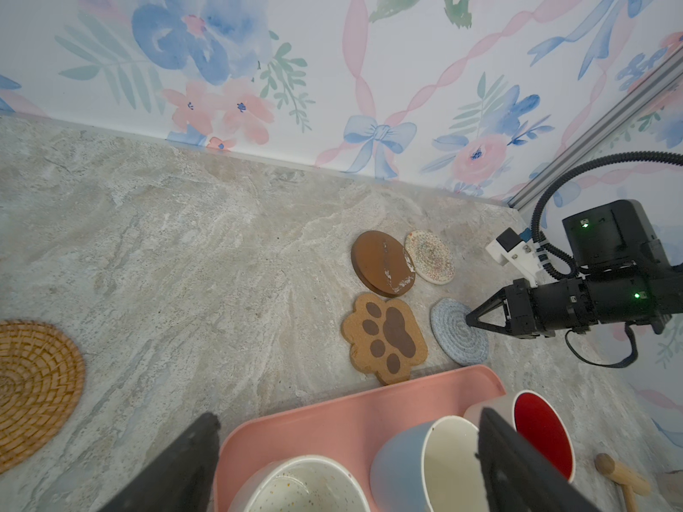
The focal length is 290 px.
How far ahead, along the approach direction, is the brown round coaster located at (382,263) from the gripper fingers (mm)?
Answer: approx. 318 mm
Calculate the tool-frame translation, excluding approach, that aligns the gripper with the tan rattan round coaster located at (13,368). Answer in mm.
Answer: left by 254 mm; down by 80 mm
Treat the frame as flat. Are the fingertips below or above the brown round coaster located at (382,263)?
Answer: below
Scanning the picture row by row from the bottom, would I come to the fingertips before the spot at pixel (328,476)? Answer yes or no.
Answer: no
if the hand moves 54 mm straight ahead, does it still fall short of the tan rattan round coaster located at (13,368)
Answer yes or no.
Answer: yes
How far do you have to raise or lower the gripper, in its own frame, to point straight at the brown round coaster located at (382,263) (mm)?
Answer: down by 110 mm
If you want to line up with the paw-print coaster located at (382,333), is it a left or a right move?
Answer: right
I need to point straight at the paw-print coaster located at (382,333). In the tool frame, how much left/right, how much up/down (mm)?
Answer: right by 49 mm; down by 157 mm
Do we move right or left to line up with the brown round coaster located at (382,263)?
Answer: right
